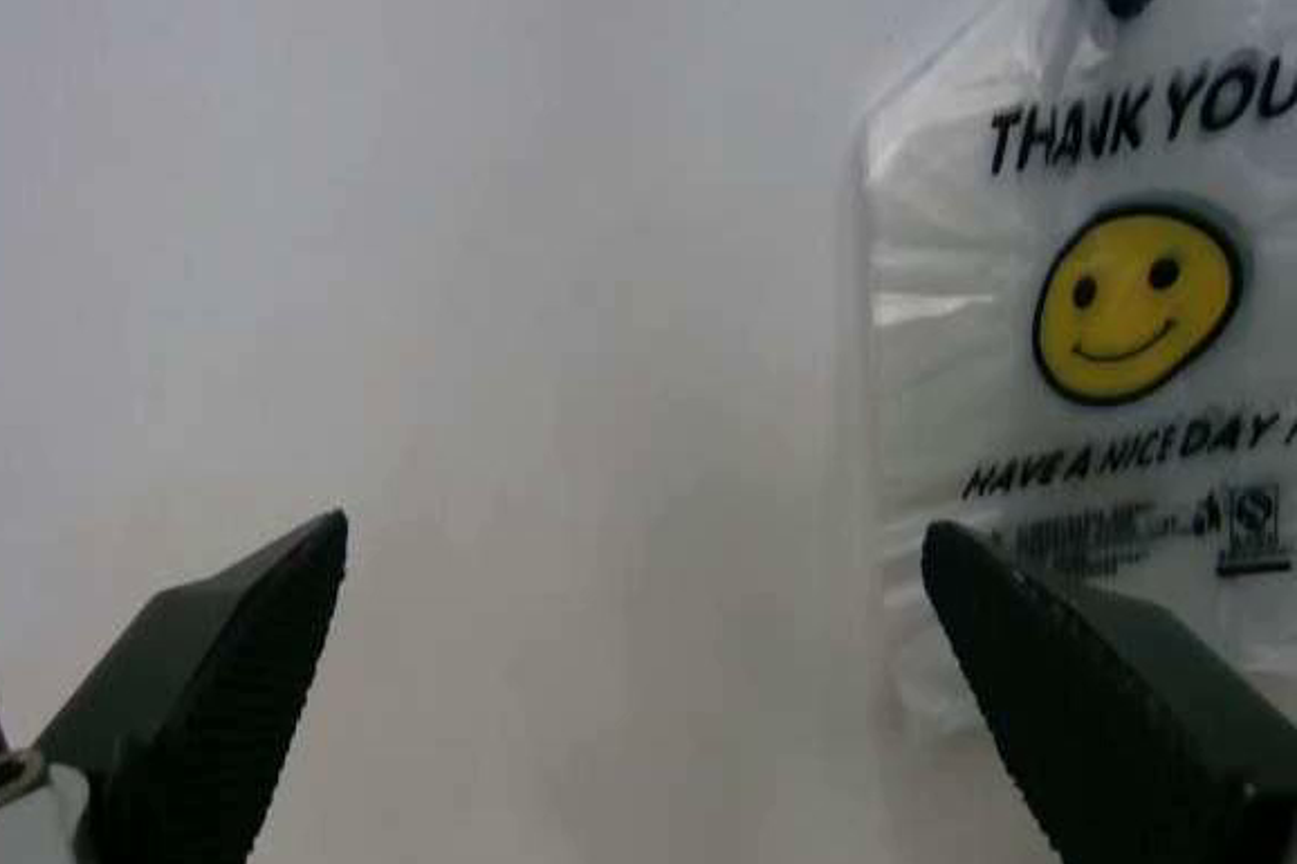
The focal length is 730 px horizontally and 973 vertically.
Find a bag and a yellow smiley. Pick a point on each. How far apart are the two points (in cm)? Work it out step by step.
Bag: at (1080, 178), depth ≈ 42.1 cm
Yellow smiley: at (1141, 295), depth ≈ 43.9 cm
Difference across the image ≈ 6.8 cm
Depth difference = 43.9 − 42.1 = 1.8 cm
Distance = √(difference across the image² + depth difference²) = √(6.8² + 1.8²) = 7.0 cm
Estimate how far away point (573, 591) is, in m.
0.502
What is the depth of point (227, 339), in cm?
46.7
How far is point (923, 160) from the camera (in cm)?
41.6
